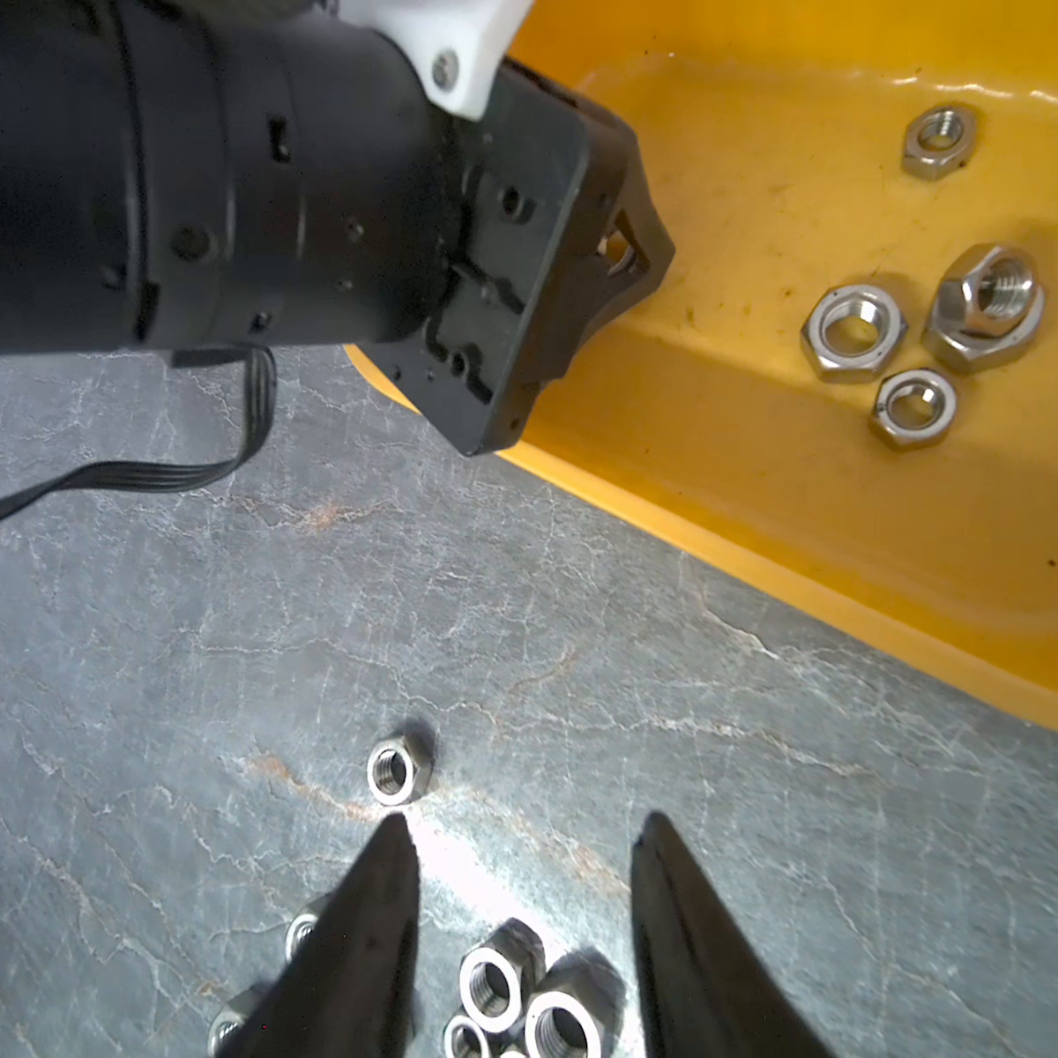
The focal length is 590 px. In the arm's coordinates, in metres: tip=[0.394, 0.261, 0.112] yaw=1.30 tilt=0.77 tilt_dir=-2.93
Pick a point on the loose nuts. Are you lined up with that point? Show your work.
Loose nuts: pixel (494, 980)
Spot straight below the gripper: (651, 757)
Error right in the image ≈ -0.054 m
Error up in the image ≈ -0.068 m
Image right, in the arm's axes = (cos(yaw), sin(yaw)) = (cos(1.30), sin(1.30)) = (0.267, 0.964)
Image up, in the arm's axes = (-sin(yaw), cos(yaw)) = (-0.964, 0.267)
Move = error right × image right + error up × image up = -0.054 × (0.267, 0.964) + (-0.068) × (-0.964, 0.267) = (0.051, -0.070) m
New position = tip + move = (0.394, 0.261) + (0.051, -0.070) = (0.445, 0.191) m
Distance to move = √(0.051² + (-0.070)²) = 0.087 m
Lined up (within 0.02 m)? 0.087 ≥ 0.02, so no
